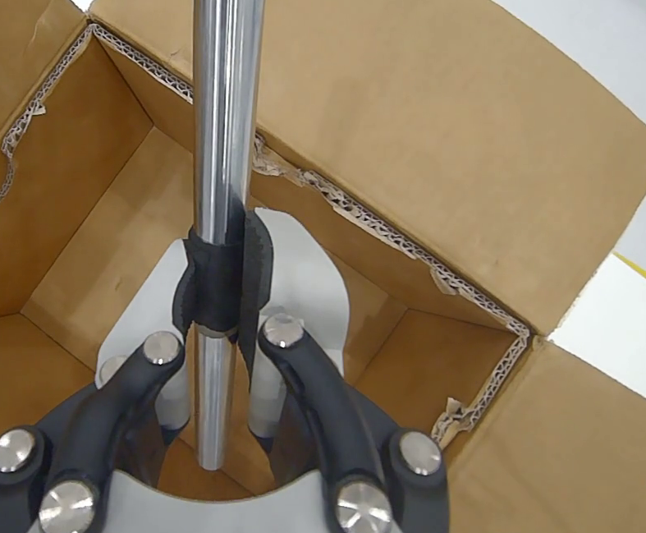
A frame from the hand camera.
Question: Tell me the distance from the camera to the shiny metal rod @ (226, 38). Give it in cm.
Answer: 7.1 cm

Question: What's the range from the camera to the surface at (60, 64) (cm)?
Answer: 18.5 cm

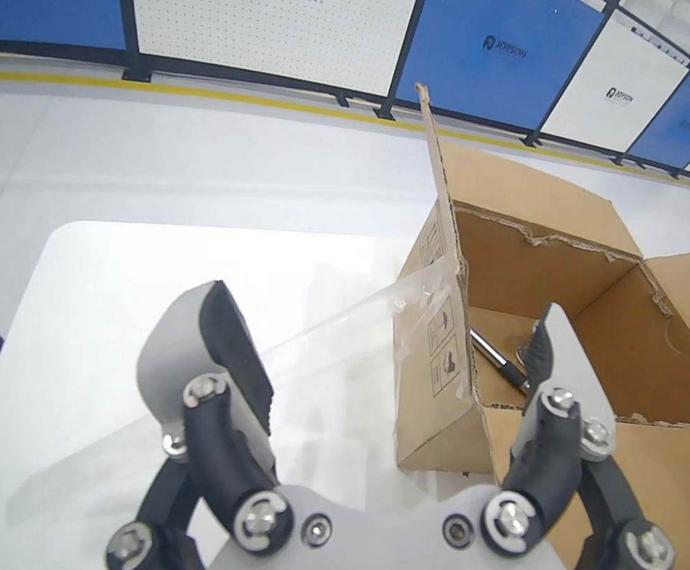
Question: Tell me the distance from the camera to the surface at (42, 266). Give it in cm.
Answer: 38.4 cm

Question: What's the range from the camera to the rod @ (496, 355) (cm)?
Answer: 40.5 cm

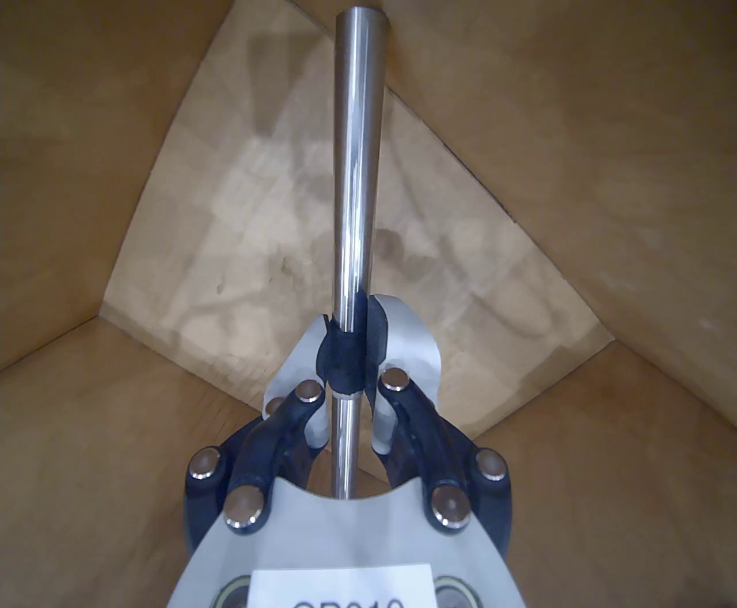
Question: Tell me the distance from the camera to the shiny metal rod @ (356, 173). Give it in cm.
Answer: 9.2 cm

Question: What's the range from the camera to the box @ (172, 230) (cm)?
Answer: 15.5 cm

